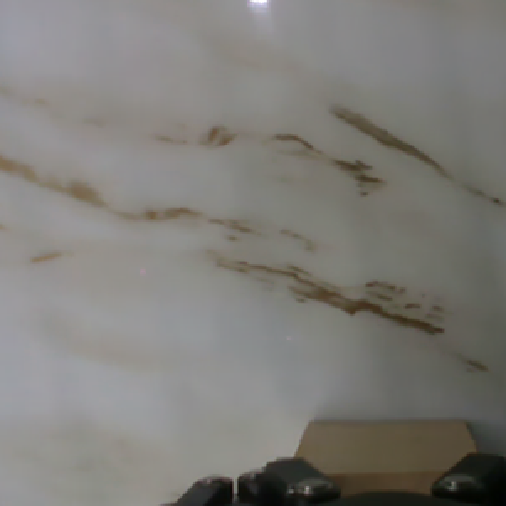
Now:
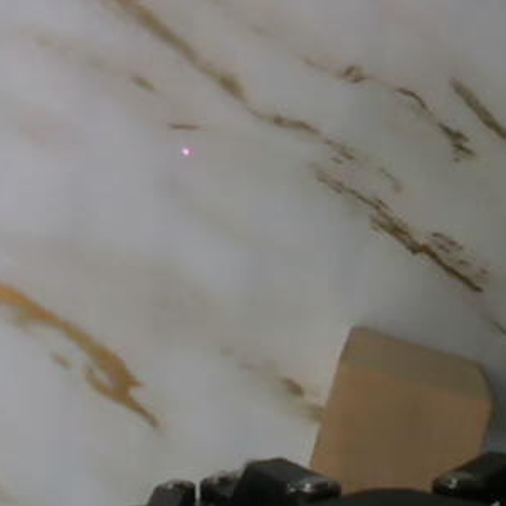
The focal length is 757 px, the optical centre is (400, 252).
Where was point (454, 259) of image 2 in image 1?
[400, 305]
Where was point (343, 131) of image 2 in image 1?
[229, 204]
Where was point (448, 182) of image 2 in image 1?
[363, 222]
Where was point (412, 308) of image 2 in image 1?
[371, 376]
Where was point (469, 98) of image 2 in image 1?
[357, 122]
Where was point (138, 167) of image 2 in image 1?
[10, 318]
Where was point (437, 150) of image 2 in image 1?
[340, 190]
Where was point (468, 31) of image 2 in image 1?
[330, 49]
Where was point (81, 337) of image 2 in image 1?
out of view
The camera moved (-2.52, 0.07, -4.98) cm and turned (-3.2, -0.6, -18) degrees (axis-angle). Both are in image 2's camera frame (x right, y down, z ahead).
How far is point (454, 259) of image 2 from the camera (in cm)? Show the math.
In image 1: (400, 305)
Lens distortion: small
Corrected for the turn = (400, 305) rotated by (3.2, 0.6, 18) degrees = (398, 262)
Parallax in x = 398 - 454 = -56 px
Pixels from centre = 398 - 400 = -2 px
Depth = (focal length * move right - pixels from centre * move ahead) / parallax = (757 * (-2.52) - (-2) * (-4.98)) / (-56) = (-1907.64 - 9.96) / (-56) = -1917.6 / (-56) = 34.2 cm
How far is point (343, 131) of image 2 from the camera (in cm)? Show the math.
In image 1: (229, 204)
Lens distortion: small
Corrected for the turn = (229, 204) rotated by (3.2, 0.6, 18) degrees = (266, 113)
Parallax in x = 266 - 343 = -77 px
Pixels from centre = 266 - 400 = -134 px
Depth = (focal length * move right - pixels from centre * move ahead) / parallax = (757 * (-2.52) - (-134) * (-4.98)) / (-77) = (-1907.64 - 667.32) / (-77) = -2574.96 / (-77) = 33.4 cm
